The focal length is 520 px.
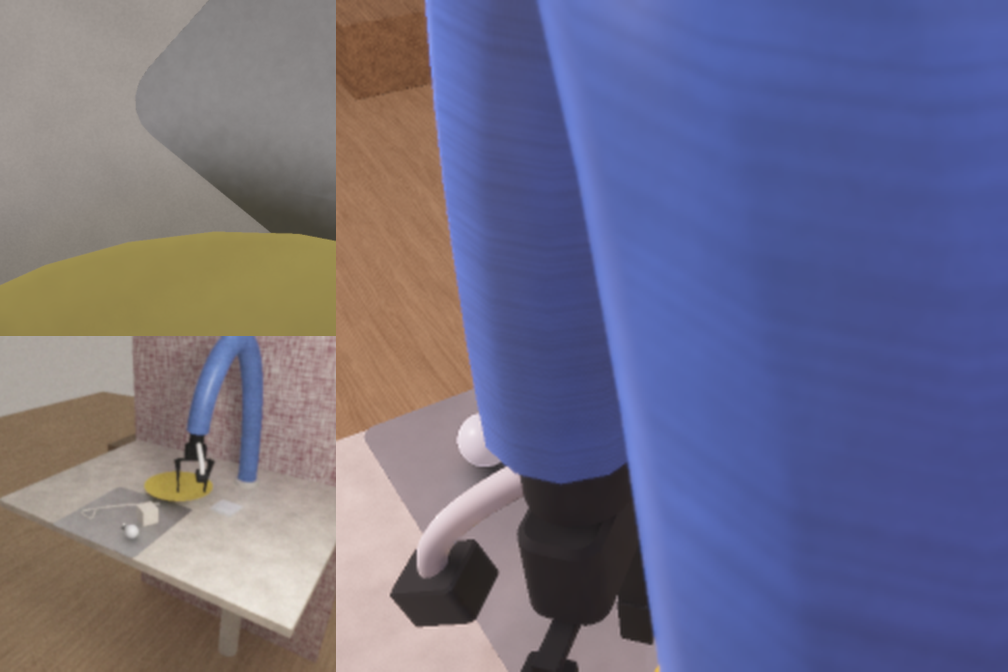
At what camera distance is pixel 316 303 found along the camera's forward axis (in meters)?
0.15

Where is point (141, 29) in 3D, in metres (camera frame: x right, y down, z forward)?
(-0.006, -0.033, 0.126)

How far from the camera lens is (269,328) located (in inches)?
6.35

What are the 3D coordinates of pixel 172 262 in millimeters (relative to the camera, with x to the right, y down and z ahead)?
(1, 24, 135)

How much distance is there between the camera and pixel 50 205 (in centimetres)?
14.2

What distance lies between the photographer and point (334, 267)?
142 millimetres

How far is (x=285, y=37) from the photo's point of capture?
0.13m

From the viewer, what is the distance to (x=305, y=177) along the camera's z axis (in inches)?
5.91

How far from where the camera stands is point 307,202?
6.05 inches

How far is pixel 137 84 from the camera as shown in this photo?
131mm

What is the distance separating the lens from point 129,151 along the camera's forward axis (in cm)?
13.9
